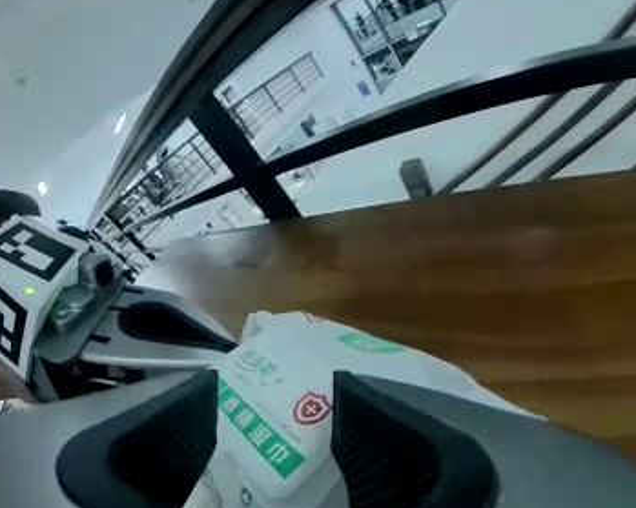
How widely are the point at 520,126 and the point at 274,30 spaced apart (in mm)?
1699

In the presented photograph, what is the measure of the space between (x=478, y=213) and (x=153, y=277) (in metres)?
0.633

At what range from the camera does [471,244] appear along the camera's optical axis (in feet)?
0.664

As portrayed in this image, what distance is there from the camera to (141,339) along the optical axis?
0.540 ft

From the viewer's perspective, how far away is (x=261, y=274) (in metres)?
0.333

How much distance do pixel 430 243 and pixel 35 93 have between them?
5.017 m

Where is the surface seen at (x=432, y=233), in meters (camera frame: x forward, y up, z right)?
(0.231, 0.016, 0.098)

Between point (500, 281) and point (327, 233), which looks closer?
point (500, 281)

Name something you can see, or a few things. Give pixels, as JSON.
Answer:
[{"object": "pack", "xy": [266, 414]}]

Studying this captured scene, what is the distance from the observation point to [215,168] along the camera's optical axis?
16.966ft

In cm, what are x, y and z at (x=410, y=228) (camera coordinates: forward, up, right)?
(25.0, 2.3, 8.5)

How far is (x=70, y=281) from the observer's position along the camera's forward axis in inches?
6.24

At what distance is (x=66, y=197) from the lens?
3.923 meters

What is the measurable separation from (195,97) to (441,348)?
18.32 inches

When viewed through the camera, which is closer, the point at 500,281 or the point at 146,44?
the point at 500,281

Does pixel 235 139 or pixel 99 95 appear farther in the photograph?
pixel 99 95

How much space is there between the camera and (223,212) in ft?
16.044

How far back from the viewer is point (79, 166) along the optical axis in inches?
156.23
